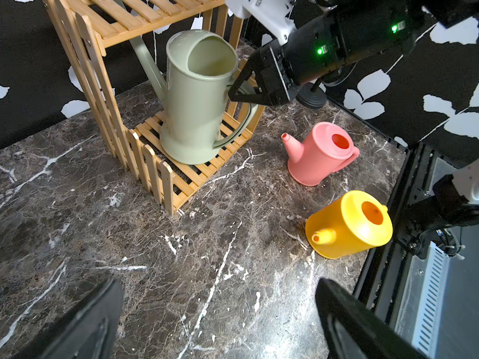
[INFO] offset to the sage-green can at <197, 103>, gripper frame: left 3 cm; up 4 cm; forward 28 cm
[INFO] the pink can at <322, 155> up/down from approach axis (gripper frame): down 7 cm
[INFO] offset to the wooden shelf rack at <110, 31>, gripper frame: left 12 cm; up 12 cm; forward 20 cm
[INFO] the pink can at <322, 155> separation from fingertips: 40 cm
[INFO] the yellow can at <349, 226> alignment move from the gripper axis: right 22 cm; down 14 cm
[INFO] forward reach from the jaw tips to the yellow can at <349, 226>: 20 cm
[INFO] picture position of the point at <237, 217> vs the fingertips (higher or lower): higher
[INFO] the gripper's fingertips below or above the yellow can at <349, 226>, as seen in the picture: below
